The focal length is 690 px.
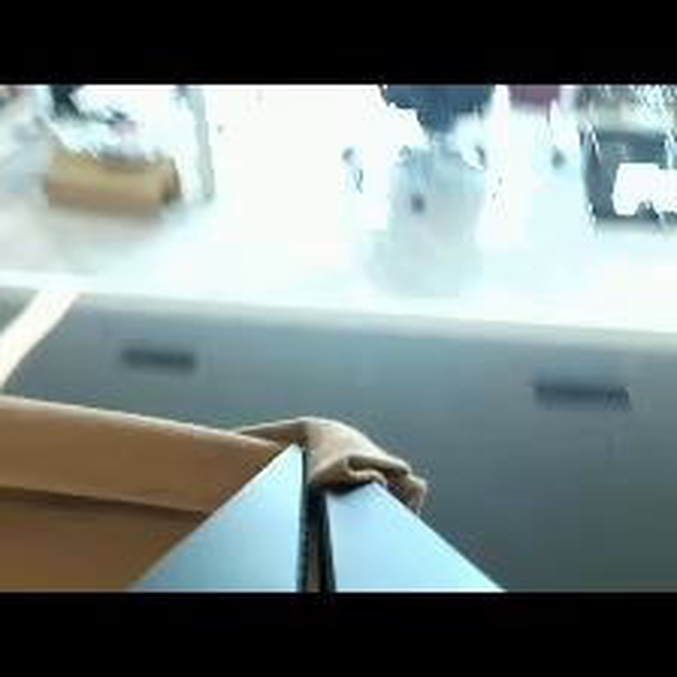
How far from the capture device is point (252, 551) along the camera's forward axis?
0.358 ft

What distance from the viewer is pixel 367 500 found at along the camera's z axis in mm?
130

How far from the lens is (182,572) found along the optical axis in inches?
4.03

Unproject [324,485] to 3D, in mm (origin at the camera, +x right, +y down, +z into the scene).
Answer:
(6, 23, 143)

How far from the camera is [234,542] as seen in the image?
0.369ft

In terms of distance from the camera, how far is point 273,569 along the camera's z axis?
105 millimetres

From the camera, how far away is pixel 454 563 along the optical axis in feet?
0.350

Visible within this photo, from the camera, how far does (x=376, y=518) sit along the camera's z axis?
0.122 meters

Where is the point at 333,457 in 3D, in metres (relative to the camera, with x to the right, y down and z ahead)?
(0.008, 0.017, 0.147)

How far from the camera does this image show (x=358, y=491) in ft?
0.441

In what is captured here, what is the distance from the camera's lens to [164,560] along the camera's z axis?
0.106 meters

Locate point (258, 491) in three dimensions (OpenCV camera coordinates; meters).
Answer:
(-0.007, 0.022, 0.133)
